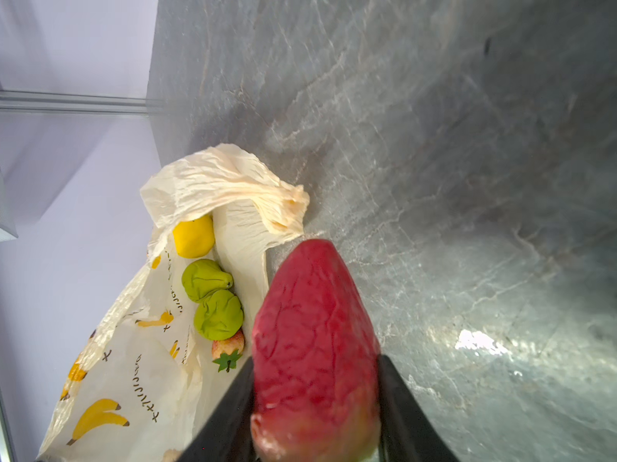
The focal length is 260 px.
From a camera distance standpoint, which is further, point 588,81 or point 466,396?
point 466,396

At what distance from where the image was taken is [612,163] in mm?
82

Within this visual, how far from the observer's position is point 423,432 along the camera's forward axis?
2.42 inches

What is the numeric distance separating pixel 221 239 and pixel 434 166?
0.349 metres

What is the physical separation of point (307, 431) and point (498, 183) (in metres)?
0.114

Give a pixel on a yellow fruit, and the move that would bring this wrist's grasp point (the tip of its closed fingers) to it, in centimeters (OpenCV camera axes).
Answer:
(194, 236), offset (-18.2, -4.1, 32.3)

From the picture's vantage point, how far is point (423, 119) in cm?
12.8

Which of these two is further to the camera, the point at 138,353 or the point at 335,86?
the point at 138,353

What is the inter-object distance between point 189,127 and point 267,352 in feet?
1.446

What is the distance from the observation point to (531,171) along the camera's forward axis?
0.325ft

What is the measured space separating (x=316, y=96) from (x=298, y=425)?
0.590 ft

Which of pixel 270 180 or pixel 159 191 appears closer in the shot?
pixel 270 180

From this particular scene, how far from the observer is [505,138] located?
103 millimetres

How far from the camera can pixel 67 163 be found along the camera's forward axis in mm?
640

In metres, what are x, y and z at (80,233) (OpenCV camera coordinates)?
(-0.541, 0.004, 0.635)

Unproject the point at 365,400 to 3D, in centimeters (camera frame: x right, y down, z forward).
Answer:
(1.6, 4.5, 7.5)

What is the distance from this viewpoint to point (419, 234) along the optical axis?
14.4cm

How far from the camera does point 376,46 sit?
5.48 inches
